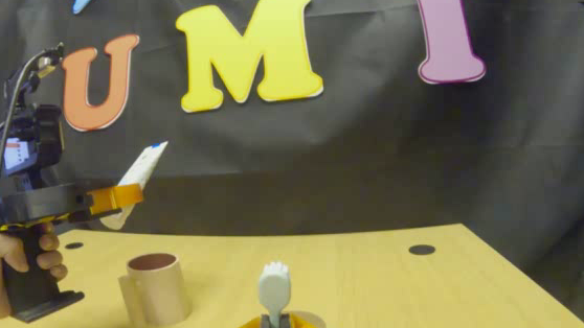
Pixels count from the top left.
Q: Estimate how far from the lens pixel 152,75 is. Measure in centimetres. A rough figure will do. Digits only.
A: 83
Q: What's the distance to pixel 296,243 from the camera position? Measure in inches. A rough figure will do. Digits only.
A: 29
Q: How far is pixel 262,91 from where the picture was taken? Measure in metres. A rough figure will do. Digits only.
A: 0.77
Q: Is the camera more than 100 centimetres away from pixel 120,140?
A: No.
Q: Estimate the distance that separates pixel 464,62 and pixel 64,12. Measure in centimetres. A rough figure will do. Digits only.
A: 131
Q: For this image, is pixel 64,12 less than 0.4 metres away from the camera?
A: No.
